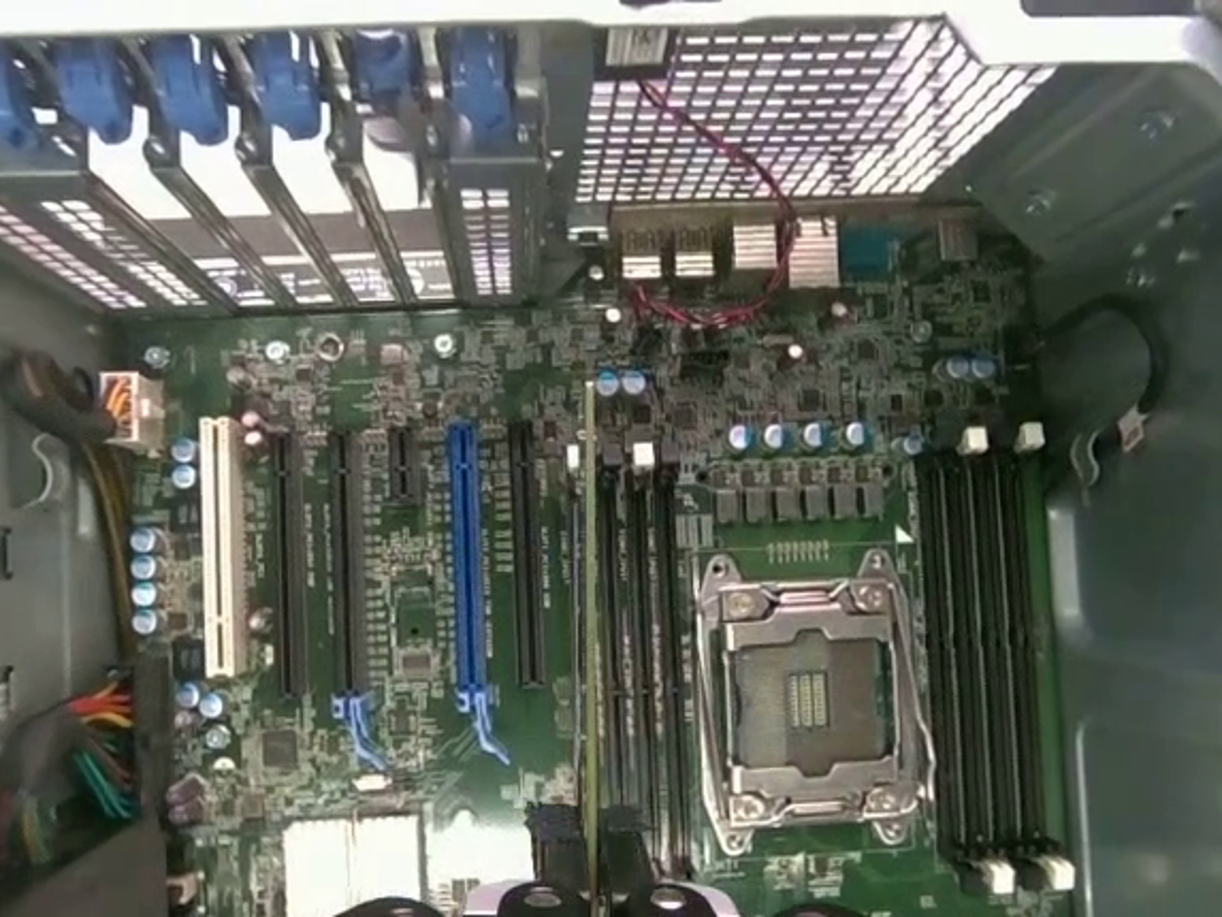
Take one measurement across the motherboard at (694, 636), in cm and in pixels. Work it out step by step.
Physical size ~ 30.6 cm
Edges: (175, 673), (1047, 611)
Size in the image = sqrt((1047 - 175)**2 + (673 - 611)**2) = 874 px
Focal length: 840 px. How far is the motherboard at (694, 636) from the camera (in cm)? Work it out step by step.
Depth = focal length * physical size / size in the image = 840 * 30.6 / 874 = 29.4 cm
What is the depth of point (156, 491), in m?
0.291
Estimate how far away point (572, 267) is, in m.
0.297
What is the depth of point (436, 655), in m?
0.292
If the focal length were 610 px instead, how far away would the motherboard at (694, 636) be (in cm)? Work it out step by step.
Depth = focal length * physical size / size in the image = 610 * 30.6 / 874 = 21.4 cm
